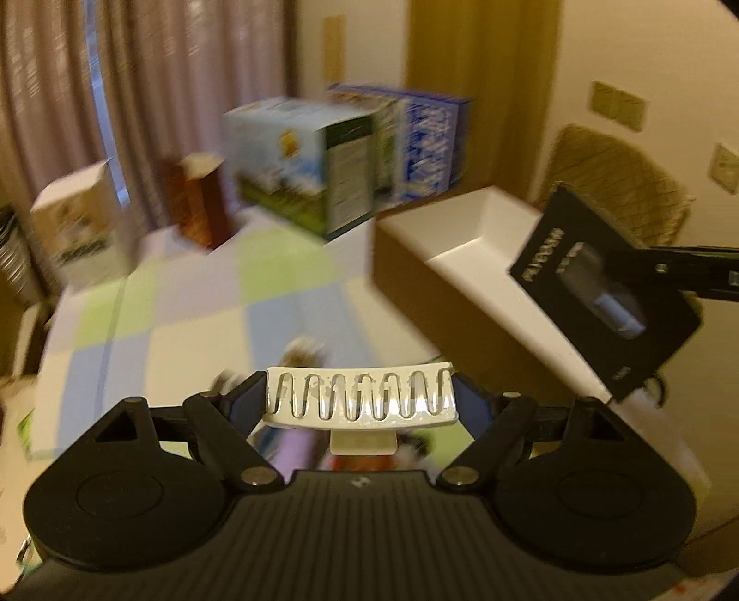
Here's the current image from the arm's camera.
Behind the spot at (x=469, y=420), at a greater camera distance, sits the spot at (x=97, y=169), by thirty centimetres.
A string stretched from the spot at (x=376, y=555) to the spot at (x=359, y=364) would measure thirty-six centimetres.
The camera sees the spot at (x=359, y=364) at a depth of forty centimetres.
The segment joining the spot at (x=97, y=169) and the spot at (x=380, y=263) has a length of forty-nine centimetres.
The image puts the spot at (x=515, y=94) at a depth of seventy-three centimetres.
